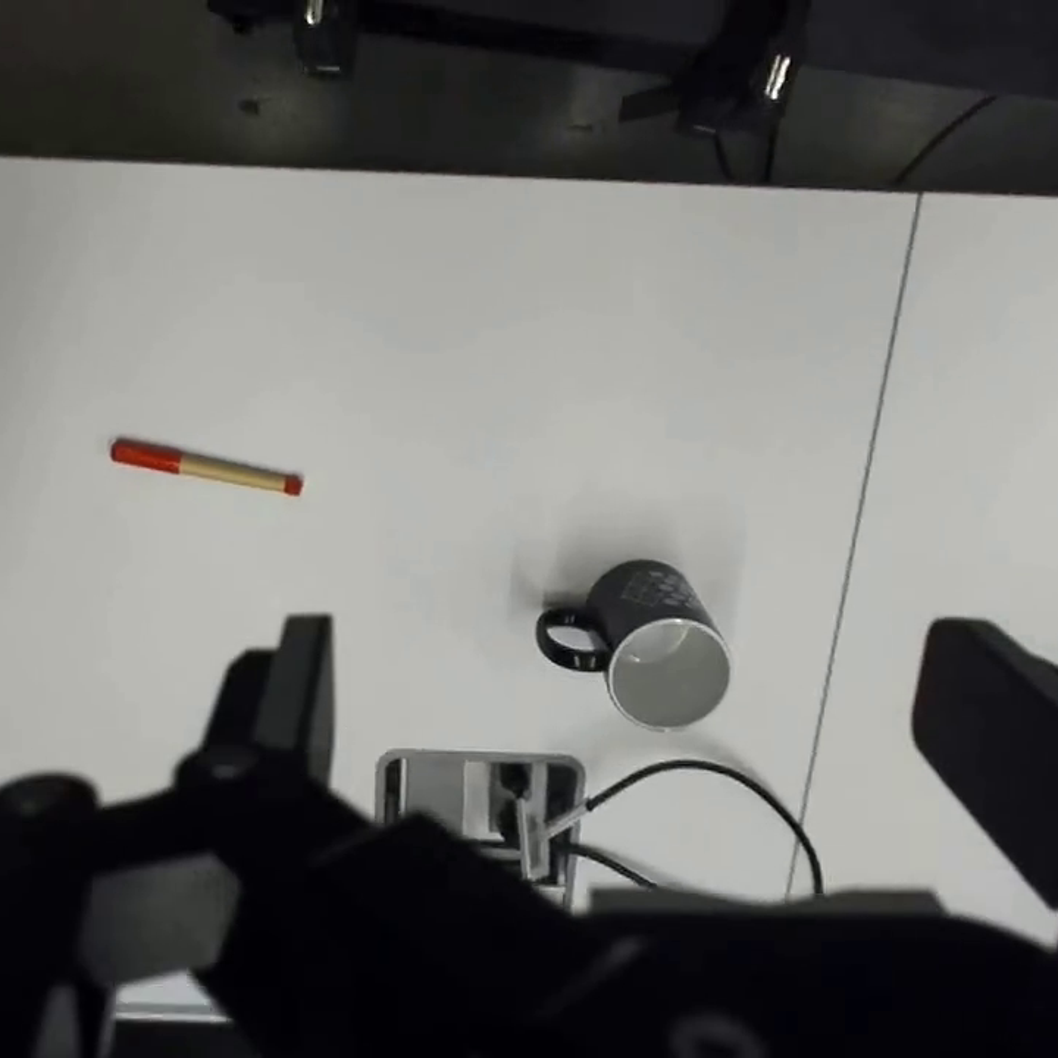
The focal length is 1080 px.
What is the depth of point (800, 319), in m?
0.71
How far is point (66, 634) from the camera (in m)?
0.80
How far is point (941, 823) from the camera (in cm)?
83.6
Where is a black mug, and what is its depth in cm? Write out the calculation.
Location: (660, 656)
Edge pixels: (594, 585), (684, 724)
Span in the image = √((684 − 594)² + (724 − 585)²) = 166 px
Actual span ≈ 11.6 cm
Depth = focal length × actual span / span in the image = 1080 × 11.6 / 166 = 75.5 cm
